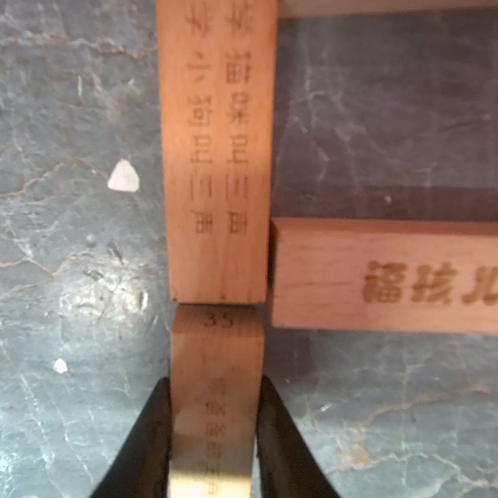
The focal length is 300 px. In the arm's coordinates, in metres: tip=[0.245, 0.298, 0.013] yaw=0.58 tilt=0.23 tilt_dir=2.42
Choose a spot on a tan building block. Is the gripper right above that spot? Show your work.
Tan building block: at (215, 345)
Where the gripper would land: (212, 398)
Gap right in the picture ≈ 0.001 m
Gap up in the picture ≈ 0.026 m
Picture right, in the arm's axes = (cos(yaw), sin(yaw)) = (cos(0.58), sin(0.58)) = (0.836, 0.548)
Picture up, in the arm's axes = (-sin(yaw), cos(yaw)) = (-0.548, 0.836)
Move = gap right · picture right + gap up · picture up = 0.001 · (0.836, 0.548) + 0.026 · (-0.548, 0.836) = (-0.013, 0.022) m
Target = tip + move = (0.245, 0.298) + (-0.013, 0.022) = (0.232, 0.320) m
Distance to move = √((-0.013)² + 0.022²) = 0.026 m
Lined up (within 0.02 m)? 0.026 ≥ 0.02, so no
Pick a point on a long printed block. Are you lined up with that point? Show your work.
Long printed block: at (218, 129)
Where the gripper would land: (212, 398)
Gap right in the picture ≈ 0.001 m
Gap up in the picture ≈ 0.076 m
Picture right, in the arm's axes = (cos(yaw), sin(yaw)) = (cos(0.58), sin(0.58)) = (0.836, 0.548)
Picture up, in the arm's axes = (-sin(yaw), cos(yaw)) = (-0.548, 0.836)
Move = gap right · picture right + gap up · picture up = 0.001 · (0.836, 0.548) + 0.076 · (-0.548, 0.836) = (-0.041, 0.064) m
Target = tip + move = (0.245, 0.298) + (-0.041, 0.064) = (0.204, 0.362) m
Distance to move = √((-0.041)² + 0.064²) = 0.076 m
Lined up (within 0.02 m)? 0.076 ≥ 0.02, so no
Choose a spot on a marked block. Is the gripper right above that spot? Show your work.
Marked block: at (428, 280)
Where the gripper would land: (212, 398)
Gap right in the picture ≈ 0.053 m
Gap up in the picture ≈ 0.043 m
Picture right, in the arm's axes = (cos(yaw), sin(yaw)) = (cos(0.58), sin(0.58)) = (0.836, 0.548)
Picture up, in the arm's axes = (-sin(yaw), cos(yaw)) = (-0.548, 0.836)
Move = gap right · picture right + gap up · picture up = 0.053 · (0.836, 0.548) + 0.043 · (-0.548, 0.836) = (0.021, 0.065) m
Target = tip + move = (0.245, 0.298) + (0.021, 0.065) = (0.266, 0.363) m
Distance to move = √(0.021² + 0.065²) = 0.068 m
Lined up (within 0.02 m)? 0.068 ≥ 0.02, so no
